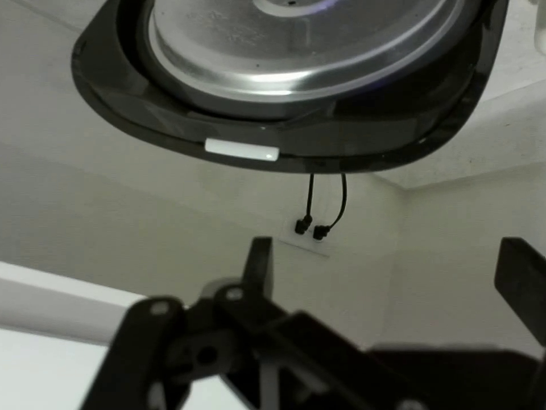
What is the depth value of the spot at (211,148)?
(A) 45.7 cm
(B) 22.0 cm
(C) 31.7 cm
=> B
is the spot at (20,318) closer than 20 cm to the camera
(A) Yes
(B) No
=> B
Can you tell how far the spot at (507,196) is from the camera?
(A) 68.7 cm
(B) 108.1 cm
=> A
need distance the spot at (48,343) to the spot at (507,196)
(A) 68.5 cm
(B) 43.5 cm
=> A
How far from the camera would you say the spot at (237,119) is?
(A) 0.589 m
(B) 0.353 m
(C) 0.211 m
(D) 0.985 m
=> C
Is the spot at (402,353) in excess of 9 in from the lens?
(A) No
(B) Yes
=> A
